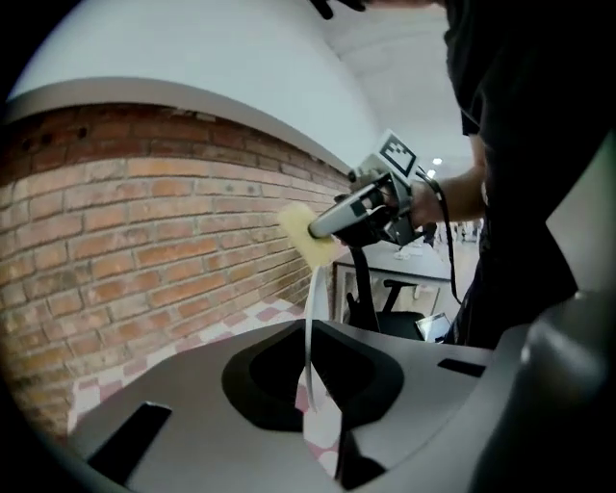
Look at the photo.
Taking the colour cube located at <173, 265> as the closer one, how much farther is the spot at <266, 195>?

This photo doesn't show any colour cube.

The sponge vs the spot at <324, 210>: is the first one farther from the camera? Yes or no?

no

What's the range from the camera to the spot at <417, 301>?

Close to 1551 millimeters.

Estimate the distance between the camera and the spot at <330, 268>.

Depth: 1023 millimeters.

